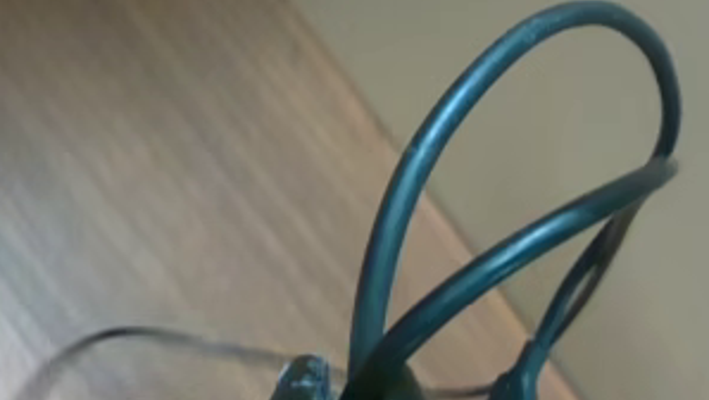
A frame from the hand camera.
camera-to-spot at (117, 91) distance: 0.483 m.
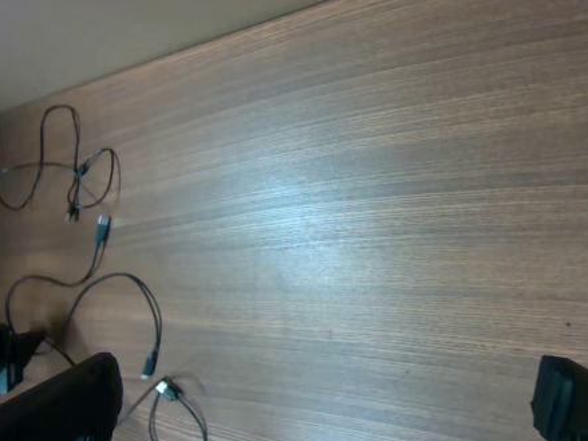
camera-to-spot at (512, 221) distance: 0.378 m.
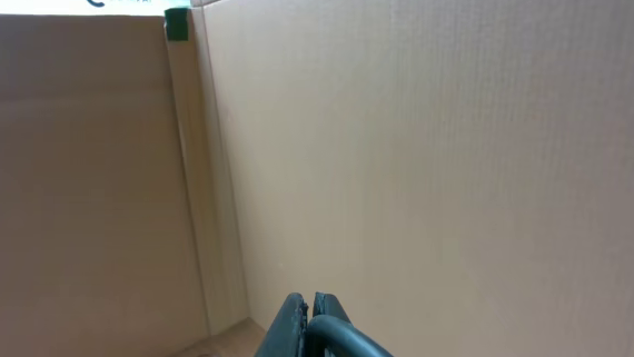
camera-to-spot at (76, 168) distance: 0.661 m.
